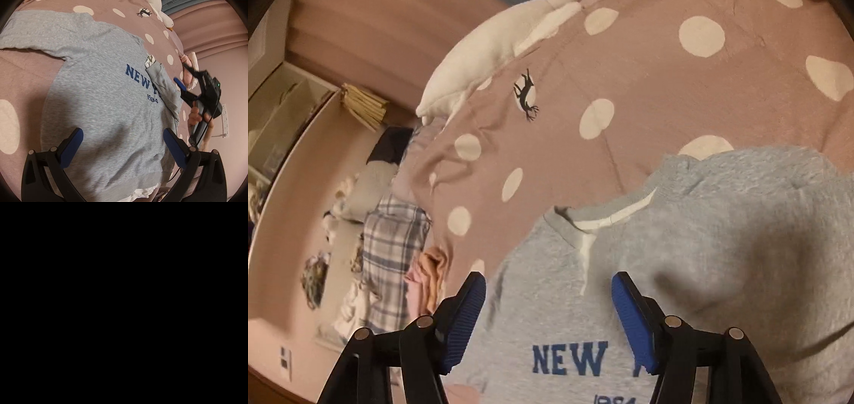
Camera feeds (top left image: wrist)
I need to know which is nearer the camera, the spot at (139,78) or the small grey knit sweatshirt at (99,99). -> The small grey knit sweatshirt at (99,99)
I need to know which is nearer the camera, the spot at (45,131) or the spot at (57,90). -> The spot at (45,131)
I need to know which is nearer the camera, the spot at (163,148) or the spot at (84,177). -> The spot at (84,177)
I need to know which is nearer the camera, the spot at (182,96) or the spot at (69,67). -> The spot at (69,67)
